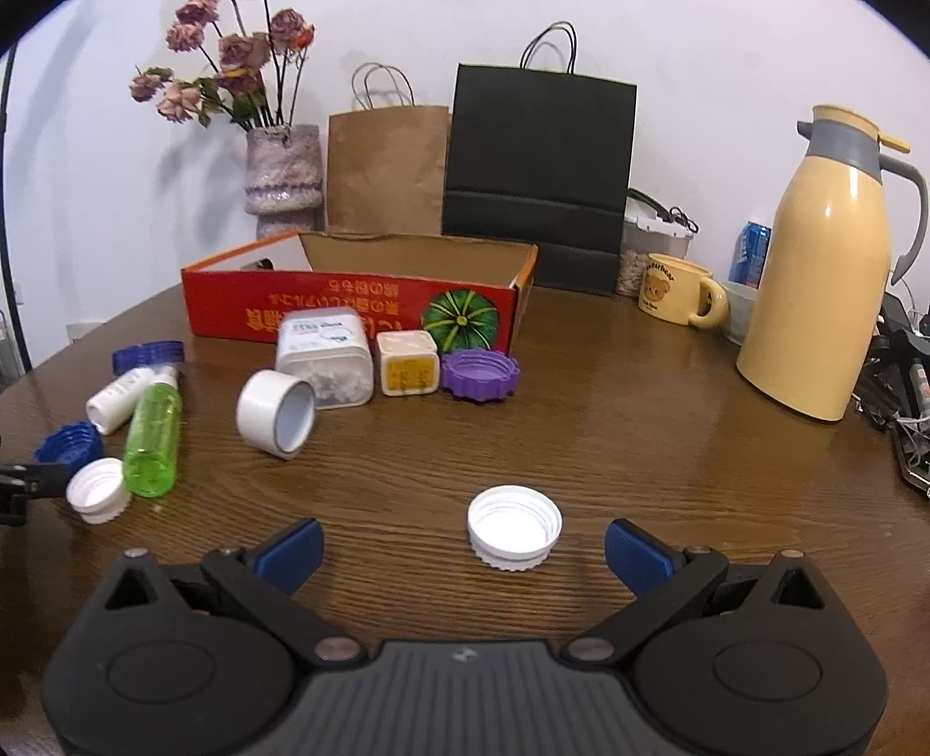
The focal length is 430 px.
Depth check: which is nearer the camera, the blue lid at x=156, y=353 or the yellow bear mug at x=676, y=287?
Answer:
blue lid
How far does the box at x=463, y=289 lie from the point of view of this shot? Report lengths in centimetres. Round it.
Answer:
30
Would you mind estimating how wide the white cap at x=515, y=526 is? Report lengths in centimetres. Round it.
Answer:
4
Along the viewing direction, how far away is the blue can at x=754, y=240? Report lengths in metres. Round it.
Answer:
0.56
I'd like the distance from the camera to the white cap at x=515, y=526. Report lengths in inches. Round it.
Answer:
7
